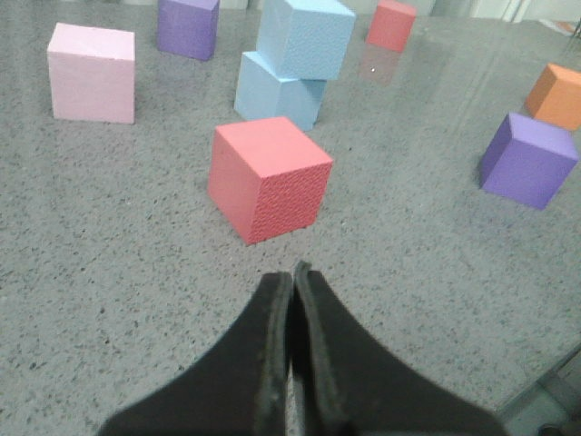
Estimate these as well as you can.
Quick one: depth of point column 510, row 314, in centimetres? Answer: 31.1 centimetres
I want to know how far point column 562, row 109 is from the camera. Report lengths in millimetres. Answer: 605 millimetres
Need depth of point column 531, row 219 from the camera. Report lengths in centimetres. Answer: 41.4 centimetres
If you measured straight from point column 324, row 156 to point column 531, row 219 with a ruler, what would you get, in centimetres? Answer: 23.0 centimetres
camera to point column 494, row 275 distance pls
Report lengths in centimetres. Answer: 34.0 centimetres
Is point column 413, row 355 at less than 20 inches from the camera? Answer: yes
